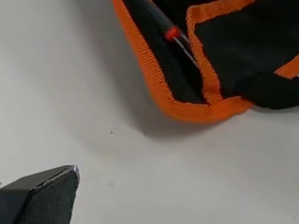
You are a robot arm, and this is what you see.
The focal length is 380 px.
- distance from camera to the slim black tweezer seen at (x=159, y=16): 209mm
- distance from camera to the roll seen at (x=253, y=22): 226mm
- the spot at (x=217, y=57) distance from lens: 205mm
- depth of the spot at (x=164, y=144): 178mm
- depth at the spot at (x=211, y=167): 172mm
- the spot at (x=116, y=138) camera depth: 178mm
